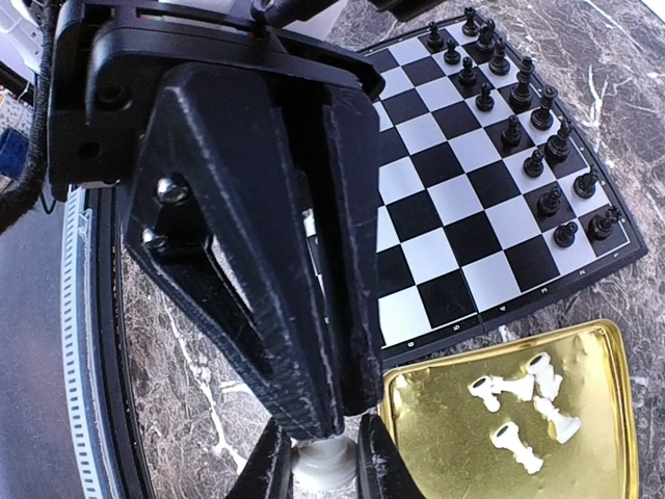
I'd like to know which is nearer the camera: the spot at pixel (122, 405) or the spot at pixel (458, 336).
The spot at pixel (458, 336)
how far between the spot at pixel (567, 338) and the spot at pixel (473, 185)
12.8 cm
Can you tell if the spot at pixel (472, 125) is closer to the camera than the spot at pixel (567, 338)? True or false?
False
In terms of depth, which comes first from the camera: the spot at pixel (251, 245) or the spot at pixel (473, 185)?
The spot at pixel (251, 245)
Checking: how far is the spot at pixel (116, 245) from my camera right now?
36.4 cm
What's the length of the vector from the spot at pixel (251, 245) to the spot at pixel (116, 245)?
37.7 cm
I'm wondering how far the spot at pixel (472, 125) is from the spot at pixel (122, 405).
41.3 cm
